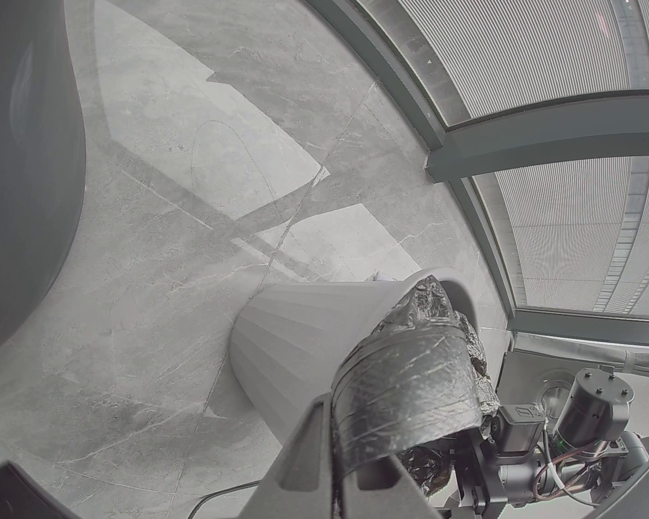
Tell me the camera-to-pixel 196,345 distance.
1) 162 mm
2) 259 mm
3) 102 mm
2

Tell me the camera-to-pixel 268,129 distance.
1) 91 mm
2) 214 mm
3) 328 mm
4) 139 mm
3

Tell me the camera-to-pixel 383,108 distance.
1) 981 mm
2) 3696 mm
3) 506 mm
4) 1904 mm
3

